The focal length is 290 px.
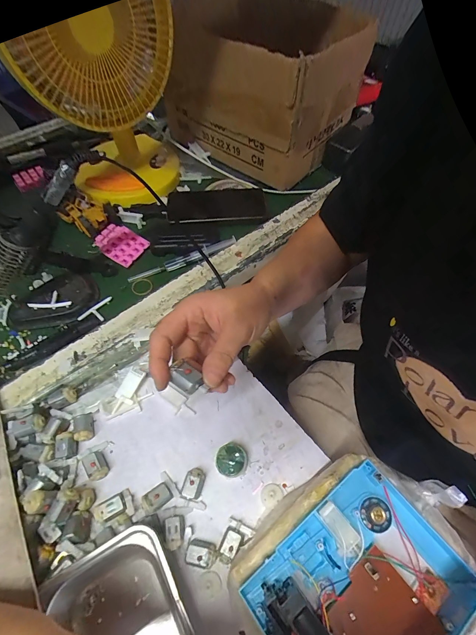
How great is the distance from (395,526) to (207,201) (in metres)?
0.535

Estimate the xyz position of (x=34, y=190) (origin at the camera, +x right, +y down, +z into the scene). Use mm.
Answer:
(-391, -239, 605)

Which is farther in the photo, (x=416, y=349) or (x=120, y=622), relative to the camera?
(x=120, y=622)

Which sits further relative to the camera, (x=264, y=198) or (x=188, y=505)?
(x=264, y=198)

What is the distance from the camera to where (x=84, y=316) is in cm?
42.0

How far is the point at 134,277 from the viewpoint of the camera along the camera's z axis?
0.461 metres

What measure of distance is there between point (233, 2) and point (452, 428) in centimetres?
82.3

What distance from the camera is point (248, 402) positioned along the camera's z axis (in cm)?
35.1

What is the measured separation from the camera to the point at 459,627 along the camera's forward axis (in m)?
0.206

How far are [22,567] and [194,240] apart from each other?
42.5cm

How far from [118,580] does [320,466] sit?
0.734ft

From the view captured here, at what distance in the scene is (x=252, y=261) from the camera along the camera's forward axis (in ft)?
1.554

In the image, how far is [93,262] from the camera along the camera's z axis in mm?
477

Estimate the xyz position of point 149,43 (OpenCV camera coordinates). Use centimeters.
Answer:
(-14.2, -44.0, 52.4)

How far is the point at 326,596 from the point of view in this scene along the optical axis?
0.223 m

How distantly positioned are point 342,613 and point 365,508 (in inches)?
3.19

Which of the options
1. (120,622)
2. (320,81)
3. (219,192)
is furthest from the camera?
(219,192)

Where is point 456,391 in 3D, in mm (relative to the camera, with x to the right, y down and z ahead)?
(151, 51, 193)

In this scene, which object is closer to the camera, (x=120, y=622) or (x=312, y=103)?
(x=120, y=622)

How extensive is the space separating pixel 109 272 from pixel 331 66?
454 mm

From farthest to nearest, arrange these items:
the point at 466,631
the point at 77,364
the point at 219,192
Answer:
the point at 219,192
the point at 77,364
the point at 466,631

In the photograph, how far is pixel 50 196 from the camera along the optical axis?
1.049 feet

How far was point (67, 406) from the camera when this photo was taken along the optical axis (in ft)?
1.166
